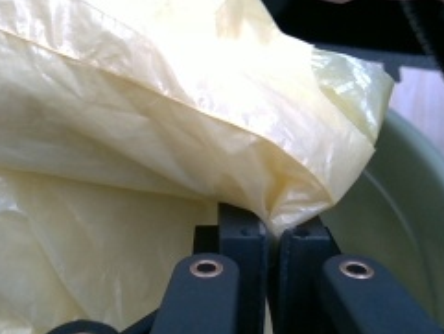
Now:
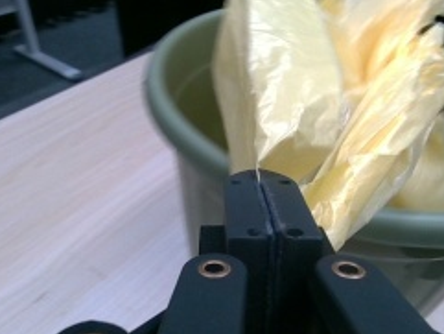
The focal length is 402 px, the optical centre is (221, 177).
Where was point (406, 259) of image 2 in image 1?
out of view
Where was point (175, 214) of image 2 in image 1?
hidden
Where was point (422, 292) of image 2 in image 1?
out of view
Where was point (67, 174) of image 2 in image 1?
out of view
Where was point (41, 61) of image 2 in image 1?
out of view
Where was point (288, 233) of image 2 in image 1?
on the gripper
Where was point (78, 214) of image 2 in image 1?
out of view
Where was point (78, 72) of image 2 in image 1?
out of view
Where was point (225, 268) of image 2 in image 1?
on the gripper
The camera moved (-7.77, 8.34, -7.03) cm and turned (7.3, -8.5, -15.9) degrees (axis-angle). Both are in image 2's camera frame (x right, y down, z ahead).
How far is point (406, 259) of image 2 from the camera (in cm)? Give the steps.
Same point in image 1: out of view, so can't triangulate
Depth ≈ 15.3 cm
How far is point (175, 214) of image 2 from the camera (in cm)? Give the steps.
Same point in image 1: hidden, so can't triangulate
Depth ≈ 39.6 cm
